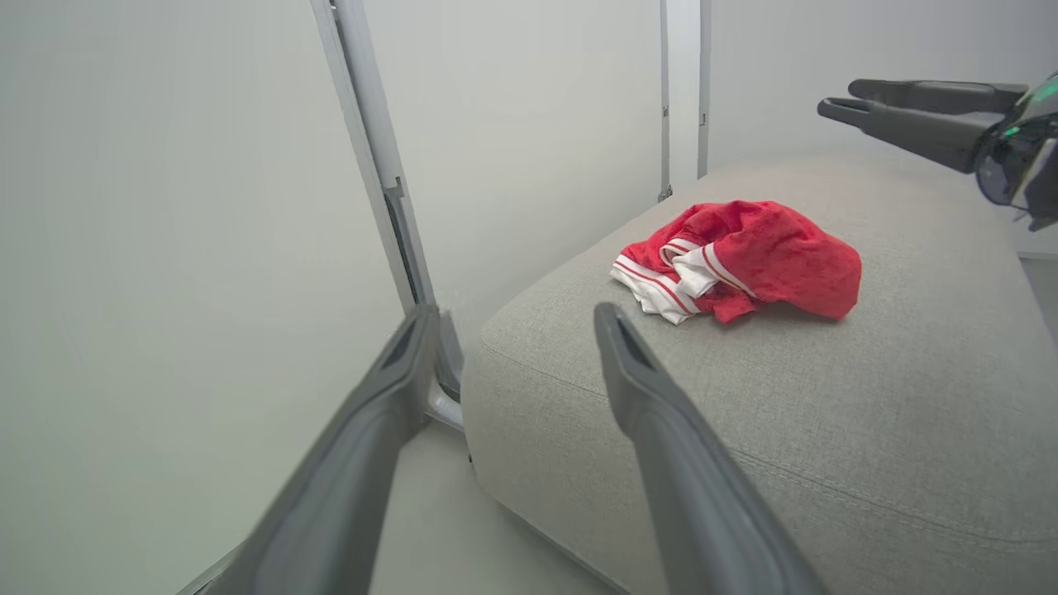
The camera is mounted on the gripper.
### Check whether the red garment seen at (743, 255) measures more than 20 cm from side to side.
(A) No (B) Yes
A

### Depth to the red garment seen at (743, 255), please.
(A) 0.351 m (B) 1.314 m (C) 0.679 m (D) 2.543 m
A

